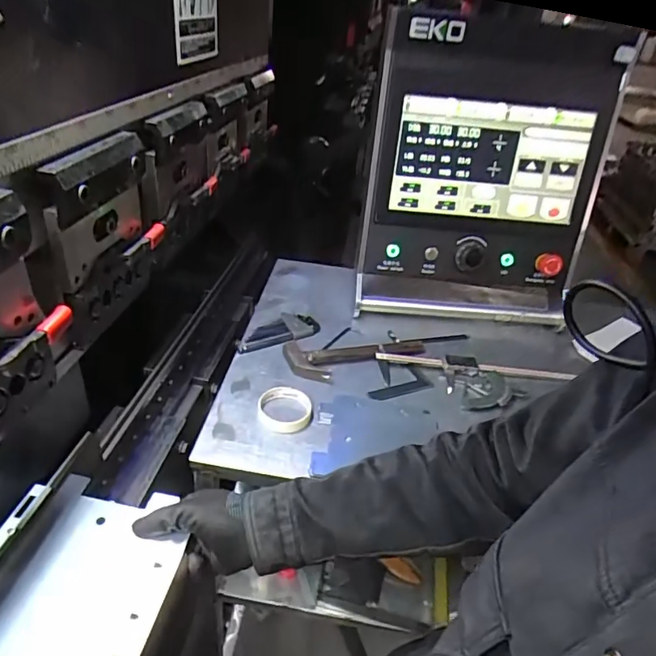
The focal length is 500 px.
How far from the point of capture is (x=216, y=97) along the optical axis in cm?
75.6

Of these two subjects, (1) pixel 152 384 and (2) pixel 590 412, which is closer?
(2) pixel 590 412

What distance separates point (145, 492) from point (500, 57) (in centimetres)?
91.5

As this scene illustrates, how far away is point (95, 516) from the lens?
0.508 meters

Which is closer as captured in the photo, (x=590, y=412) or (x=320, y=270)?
(x=590, y=412)

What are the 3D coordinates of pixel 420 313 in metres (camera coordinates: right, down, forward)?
(0.185, -0.028, 1.037)

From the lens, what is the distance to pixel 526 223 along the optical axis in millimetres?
993

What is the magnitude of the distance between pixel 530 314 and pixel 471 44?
0.518m

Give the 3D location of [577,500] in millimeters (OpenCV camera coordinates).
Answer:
(145, 101, 299)

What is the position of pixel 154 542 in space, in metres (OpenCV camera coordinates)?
(-0.179, 0.220, 0.497)

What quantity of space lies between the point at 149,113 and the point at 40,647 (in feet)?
1.772

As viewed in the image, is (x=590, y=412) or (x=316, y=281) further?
(x=316, y=281)

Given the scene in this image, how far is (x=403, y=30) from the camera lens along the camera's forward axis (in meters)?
0.861

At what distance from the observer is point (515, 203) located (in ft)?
3.210

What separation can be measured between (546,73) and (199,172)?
638 millimetres

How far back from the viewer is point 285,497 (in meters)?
0.483

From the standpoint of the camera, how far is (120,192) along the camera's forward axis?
52.7 cm

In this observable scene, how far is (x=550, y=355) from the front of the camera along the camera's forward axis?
1037 mm

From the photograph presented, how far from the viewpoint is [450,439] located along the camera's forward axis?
496 mm

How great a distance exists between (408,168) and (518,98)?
0.225m

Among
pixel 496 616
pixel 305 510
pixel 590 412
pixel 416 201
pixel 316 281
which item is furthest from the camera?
pixel 316 281

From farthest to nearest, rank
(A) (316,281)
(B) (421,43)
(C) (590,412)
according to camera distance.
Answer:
(A) (316,281), (B) (421,43), (C) (590,412)

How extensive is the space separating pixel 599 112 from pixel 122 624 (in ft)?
3.465
